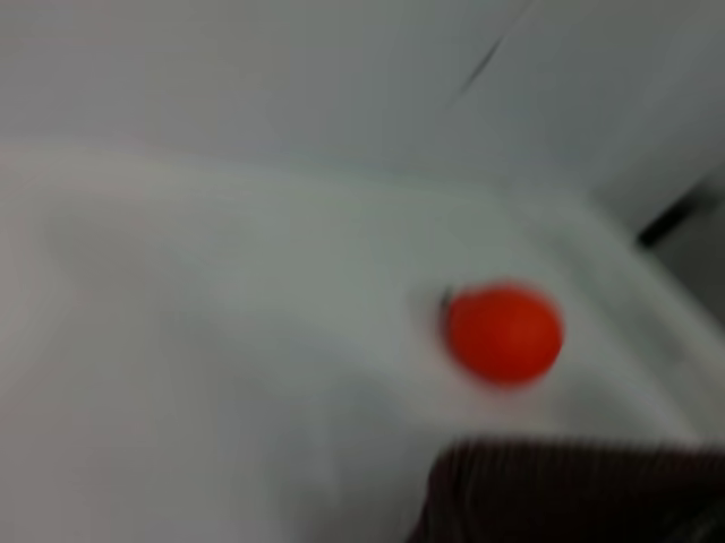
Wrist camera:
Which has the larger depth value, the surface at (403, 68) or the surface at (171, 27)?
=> the surface at (403, 68)
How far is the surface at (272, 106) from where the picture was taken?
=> around 0.482 meters
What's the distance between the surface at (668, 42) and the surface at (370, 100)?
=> around 0.310 meters
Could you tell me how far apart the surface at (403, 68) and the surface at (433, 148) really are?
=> around 0.107 meters
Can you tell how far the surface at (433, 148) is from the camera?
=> around 0.607 meters
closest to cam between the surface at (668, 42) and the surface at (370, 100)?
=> the surface at (370, 100)
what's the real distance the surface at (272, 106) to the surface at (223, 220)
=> around 0.086 meters
